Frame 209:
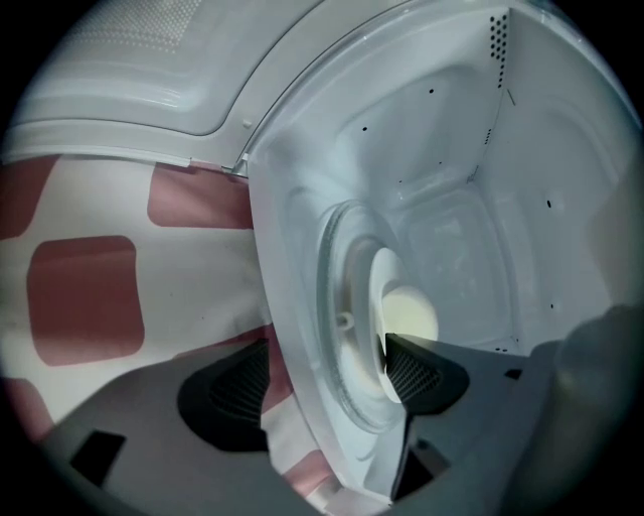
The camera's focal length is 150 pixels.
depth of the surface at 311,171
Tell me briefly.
4.4 inches or so.
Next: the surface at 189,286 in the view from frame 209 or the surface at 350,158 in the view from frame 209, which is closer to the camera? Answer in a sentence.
That's the surface at 189,286 in the view from frame 209.
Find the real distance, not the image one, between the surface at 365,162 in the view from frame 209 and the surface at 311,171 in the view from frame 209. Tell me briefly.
Estimated: 2.6 inches.
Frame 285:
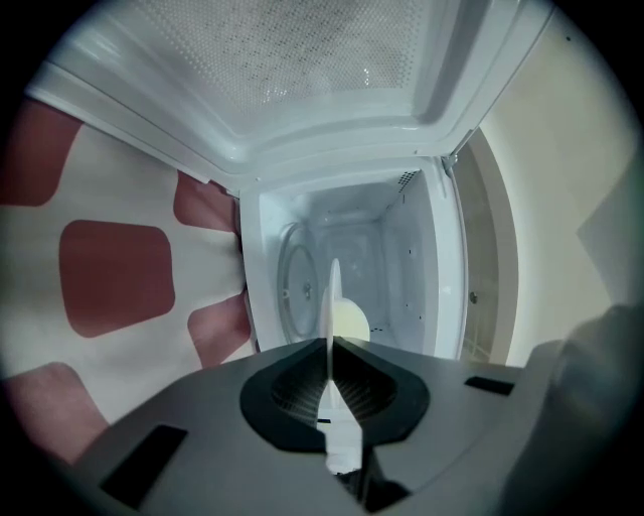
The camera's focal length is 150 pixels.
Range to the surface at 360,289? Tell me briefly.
Estimated at 15.4 inches.
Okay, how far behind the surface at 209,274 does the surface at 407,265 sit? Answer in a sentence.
The gap is 5.0 inches.
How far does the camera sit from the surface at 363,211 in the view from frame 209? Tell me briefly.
Approximately 6.1 inches.
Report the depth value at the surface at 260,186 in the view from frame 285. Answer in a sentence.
That's 5.7 inches.
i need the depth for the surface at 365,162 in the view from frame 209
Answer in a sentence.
The depth is 5.4 inches.
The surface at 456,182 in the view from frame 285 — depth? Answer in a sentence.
It's roughly 4.5 inches from the lens.
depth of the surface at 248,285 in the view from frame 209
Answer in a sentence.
The depth is 4.0 inches.
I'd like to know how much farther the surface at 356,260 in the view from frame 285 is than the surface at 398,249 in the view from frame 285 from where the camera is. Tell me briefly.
Estimated 4.1 inches.
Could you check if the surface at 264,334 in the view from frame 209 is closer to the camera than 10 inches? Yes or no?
yes
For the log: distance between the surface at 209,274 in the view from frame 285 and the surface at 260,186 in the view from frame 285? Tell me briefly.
Somewhere around 4.1 inches.
